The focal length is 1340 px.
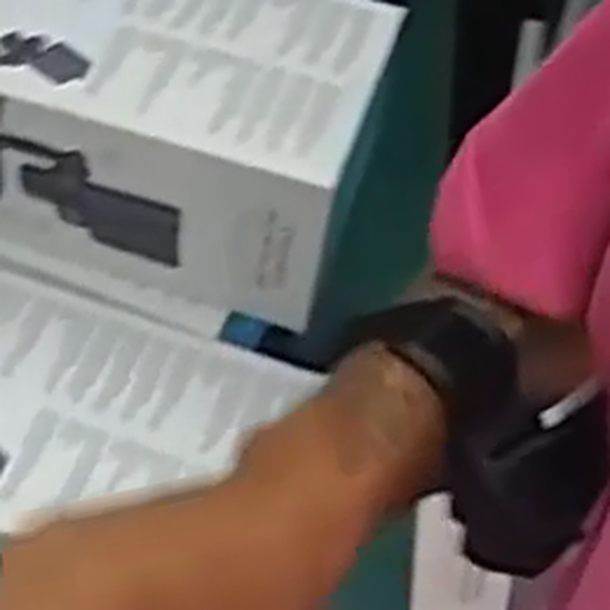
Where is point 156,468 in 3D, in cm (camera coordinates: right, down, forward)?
(-7.4, 8.1, 67.0)

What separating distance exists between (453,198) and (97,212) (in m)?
0.280

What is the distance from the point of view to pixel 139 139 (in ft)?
2.146

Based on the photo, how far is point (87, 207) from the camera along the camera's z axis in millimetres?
701

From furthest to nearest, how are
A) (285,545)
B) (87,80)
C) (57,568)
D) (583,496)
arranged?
1. (87,80)
2. (583,496)
3. (285,545)
4. (57,568)

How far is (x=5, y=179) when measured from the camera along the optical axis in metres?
0.705

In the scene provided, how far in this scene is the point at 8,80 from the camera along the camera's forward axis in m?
0.660

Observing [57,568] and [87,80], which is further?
[87,80]

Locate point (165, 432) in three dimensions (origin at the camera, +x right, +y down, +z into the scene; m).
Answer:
(-0.071, 0.065, 0.682)

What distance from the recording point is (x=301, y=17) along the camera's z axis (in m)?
0.708

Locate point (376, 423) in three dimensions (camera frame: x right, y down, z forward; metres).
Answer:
(0.022, 0.036, 0.426)

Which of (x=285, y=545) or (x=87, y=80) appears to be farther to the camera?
(x=87, y=80)

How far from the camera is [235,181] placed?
0.652 m

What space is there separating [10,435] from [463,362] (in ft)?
0.964

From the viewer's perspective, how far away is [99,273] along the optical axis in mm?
735

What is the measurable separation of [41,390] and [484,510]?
1.047 feet

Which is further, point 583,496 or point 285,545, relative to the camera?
point 583,496

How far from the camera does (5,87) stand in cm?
65.7

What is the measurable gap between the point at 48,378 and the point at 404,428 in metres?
0.312

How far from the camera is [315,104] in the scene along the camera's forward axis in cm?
68.0

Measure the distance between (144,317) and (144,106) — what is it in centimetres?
12.8

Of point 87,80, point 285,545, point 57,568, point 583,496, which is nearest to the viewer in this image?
point 57,568

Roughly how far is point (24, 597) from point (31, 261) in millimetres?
405
